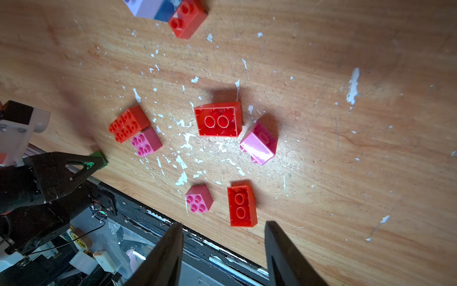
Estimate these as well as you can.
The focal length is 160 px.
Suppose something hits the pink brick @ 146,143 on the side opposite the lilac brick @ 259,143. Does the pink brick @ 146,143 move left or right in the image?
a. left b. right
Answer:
b. right
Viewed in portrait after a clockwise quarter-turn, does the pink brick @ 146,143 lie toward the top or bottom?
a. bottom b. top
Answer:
b. top
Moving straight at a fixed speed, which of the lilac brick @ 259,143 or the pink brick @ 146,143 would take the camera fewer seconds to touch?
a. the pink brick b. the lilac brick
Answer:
b. the lilac brick
